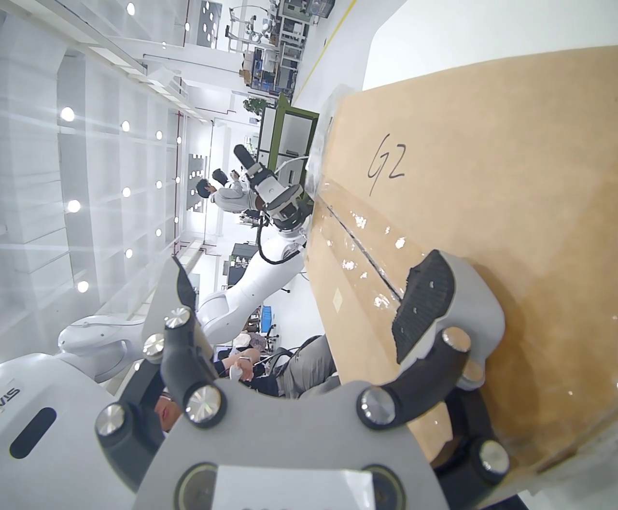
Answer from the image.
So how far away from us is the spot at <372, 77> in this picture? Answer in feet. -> 1.7 ft
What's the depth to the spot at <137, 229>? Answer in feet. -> 18.6 ft
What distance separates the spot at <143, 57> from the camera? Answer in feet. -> 16.2 ft
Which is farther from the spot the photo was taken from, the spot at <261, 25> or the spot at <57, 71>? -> The spot at <261, 25>
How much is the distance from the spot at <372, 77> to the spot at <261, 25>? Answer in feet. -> 22.7 ft
